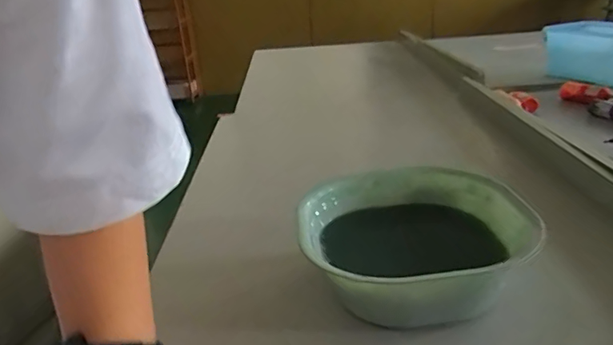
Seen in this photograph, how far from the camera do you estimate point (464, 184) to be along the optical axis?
23.76 inches

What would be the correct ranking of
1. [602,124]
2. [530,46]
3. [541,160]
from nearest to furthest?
[541,160], [602,124], [530,46]

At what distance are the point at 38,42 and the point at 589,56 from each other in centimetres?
133.4

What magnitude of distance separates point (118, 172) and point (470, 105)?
94.6 centimetres

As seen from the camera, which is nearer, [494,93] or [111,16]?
[111,16]

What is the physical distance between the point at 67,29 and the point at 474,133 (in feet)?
3.10

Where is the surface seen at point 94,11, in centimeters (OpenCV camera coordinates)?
(-9.8, -7.4, 22.9)

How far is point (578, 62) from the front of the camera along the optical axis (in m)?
1.30

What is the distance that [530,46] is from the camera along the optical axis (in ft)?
4.85

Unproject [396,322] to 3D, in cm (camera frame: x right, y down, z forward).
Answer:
(8.9, 14.8, 48.5)

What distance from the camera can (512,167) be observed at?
3.014ft

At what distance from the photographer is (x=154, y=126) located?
0.27 m

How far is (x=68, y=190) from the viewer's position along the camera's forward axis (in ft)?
0.84

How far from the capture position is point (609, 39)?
114.9cm

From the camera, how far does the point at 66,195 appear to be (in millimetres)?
257

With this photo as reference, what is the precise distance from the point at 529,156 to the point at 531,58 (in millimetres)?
683

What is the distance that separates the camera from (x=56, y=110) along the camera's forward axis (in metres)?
0.23

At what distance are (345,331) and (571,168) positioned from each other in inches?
18.17

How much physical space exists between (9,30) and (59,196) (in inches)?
3.35

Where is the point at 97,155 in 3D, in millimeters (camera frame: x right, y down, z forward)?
(-108, -9, 257)

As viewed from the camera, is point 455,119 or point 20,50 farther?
point 455,119

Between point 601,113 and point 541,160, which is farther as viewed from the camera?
point 601,113

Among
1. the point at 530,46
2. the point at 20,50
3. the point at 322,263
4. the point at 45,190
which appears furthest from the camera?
the point at 530,46
